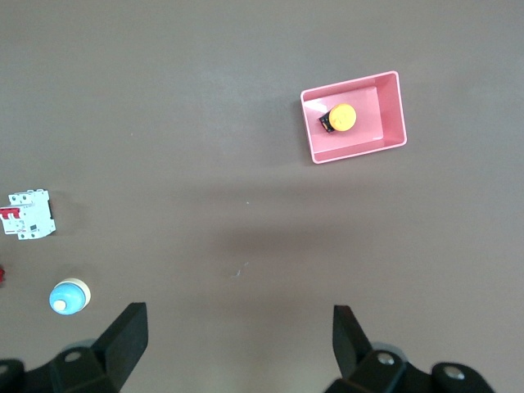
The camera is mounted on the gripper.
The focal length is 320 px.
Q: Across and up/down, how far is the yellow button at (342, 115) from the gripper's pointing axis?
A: Shift 0.126 meters to the right and 0.144 meters up.
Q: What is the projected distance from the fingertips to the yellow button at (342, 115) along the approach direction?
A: 0.307 meters forward.
